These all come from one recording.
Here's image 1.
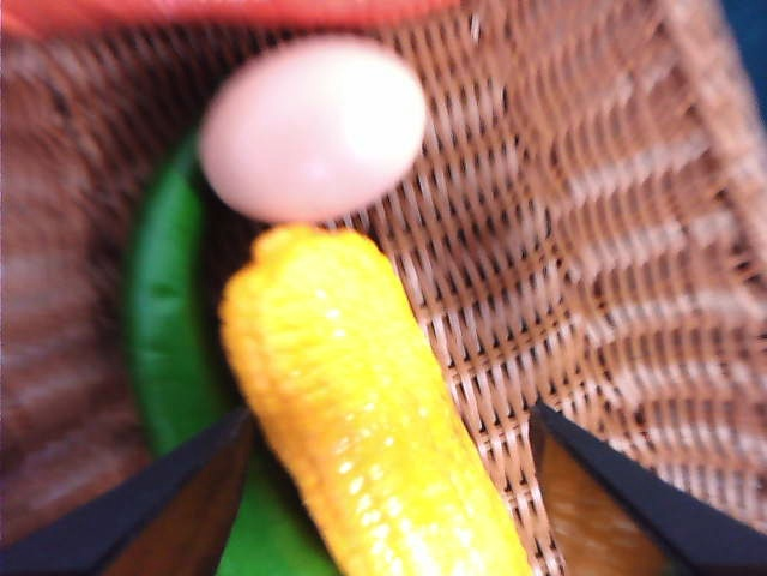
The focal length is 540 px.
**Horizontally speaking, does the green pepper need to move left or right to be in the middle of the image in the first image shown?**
Right

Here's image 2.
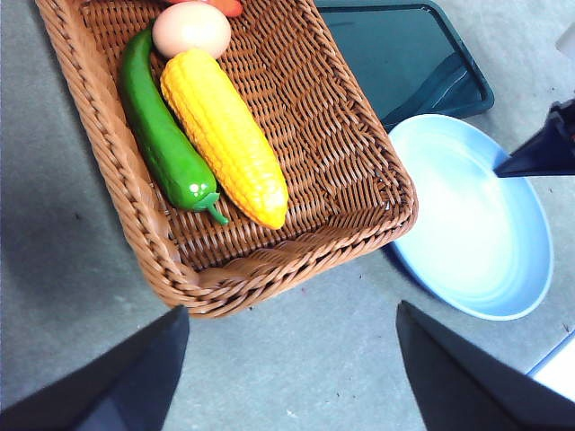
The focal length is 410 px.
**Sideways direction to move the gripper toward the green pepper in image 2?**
Left

